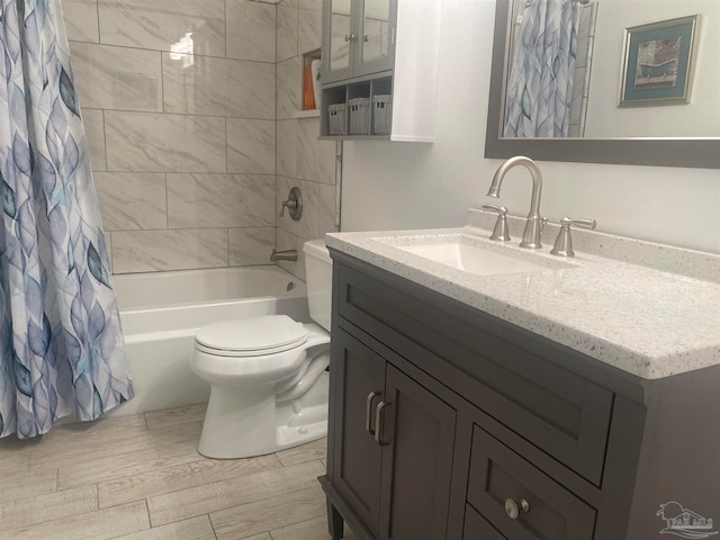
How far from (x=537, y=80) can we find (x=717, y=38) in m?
0.49

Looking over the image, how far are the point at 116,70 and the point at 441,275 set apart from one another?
8.58 ft

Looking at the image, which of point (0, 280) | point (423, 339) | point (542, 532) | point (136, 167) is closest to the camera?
point (542, 532)

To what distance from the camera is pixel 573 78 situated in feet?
4.69

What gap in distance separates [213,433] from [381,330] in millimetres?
1147

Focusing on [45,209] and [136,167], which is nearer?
[45,209]

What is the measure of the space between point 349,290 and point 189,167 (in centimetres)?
210

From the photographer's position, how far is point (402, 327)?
1255 millimetres

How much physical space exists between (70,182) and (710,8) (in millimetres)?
2062

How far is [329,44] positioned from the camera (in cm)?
222

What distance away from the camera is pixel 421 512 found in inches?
49.1

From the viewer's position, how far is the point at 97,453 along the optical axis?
7.11 feet

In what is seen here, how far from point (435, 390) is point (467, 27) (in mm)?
1184

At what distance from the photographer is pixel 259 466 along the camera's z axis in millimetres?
2137

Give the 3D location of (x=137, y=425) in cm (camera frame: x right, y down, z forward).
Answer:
(-94, 66, 239)

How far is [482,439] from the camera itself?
1.03 meters

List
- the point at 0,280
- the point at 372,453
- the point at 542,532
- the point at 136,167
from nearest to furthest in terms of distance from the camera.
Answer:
the point at 542,532, the point at 372,453, the point at 0,280, the point at 136,167

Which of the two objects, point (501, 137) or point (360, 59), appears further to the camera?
point (360, 59)

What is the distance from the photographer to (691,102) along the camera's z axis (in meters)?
1.17

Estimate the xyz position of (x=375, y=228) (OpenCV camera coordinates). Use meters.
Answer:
(0.06, -0.17, 2.38)

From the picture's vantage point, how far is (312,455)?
2221 millimetres

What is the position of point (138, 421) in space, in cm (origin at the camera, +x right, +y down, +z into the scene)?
(-95, 65, 243)
